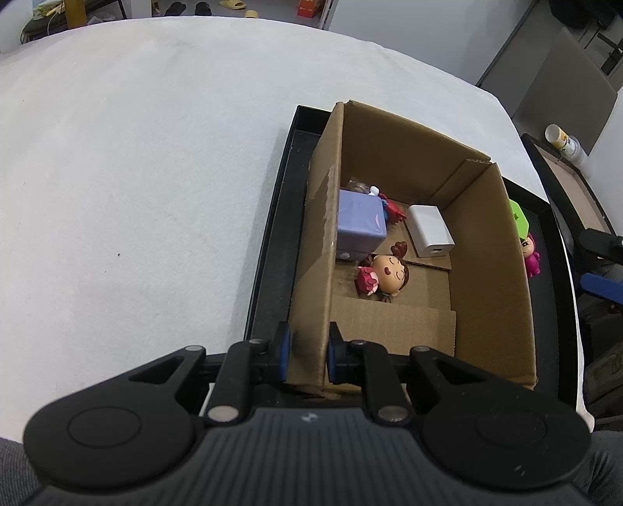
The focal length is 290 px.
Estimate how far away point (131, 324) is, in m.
0.179
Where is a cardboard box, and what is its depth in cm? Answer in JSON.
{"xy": [468, 306], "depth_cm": 21.3}
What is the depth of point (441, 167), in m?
0.218
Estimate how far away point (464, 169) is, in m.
0.214
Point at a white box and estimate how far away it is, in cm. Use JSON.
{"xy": [427, 227], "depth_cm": 23.5}
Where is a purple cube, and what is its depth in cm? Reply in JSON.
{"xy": [362, 231], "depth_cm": 18.9}
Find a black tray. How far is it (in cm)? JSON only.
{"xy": [275, 274], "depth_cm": 21.6}
